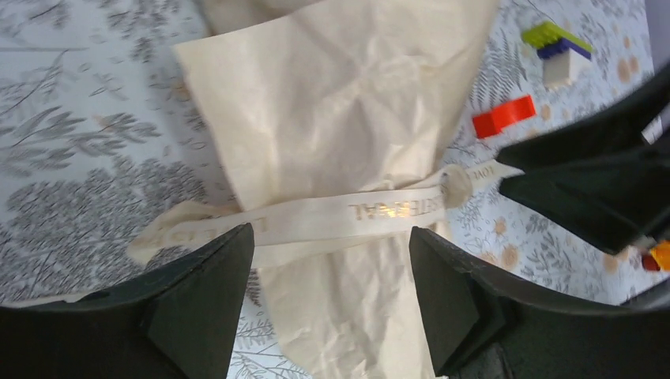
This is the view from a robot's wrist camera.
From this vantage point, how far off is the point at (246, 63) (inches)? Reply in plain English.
The estimated depth of the point at (246, 63) from the camera is 7.2 inches.
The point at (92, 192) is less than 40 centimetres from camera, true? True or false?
True
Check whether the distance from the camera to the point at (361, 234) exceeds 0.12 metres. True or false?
True
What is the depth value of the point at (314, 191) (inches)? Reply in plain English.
The point at (314, 191) sits 7.9 inches from the camera.
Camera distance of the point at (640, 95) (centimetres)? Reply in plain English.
Measured from the camera, the point at (640, 95) is 22.1 centimetres away.
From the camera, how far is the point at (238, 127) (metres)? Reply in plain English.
The estimated depth of the point at (238, 127) from the camera is 0.186 metres.
